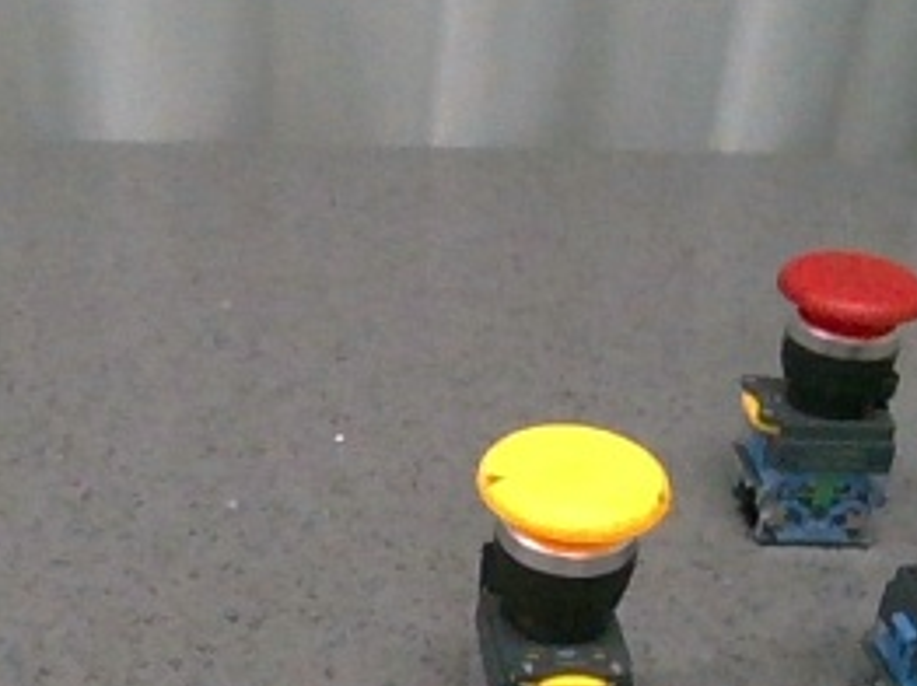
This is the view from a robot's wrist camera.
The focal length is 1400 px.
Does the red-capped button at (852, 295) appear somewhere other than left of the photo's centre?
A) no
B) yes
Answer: B)
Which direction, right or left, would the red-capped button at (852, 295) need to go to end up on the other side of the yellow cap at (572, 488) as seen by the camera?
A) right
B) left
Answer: B)
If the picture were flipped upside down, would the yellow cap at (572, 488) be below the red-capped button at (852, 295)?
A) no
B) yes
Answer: A)
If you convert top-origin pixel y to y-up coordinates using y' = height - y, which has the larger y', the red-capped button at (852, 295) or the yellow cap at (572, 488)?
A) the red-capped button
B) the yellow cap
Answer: A)
